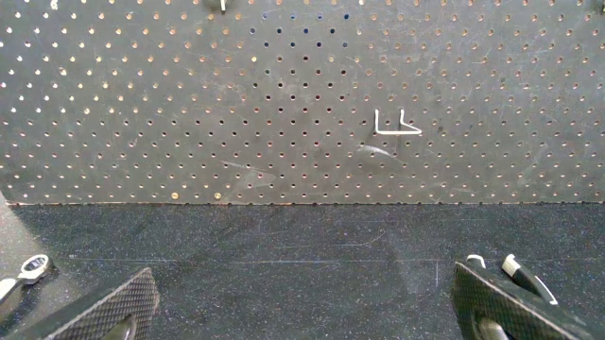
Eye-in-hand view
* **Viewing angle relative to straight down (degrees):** 59
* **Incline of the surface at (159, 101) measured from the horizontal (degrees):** 84
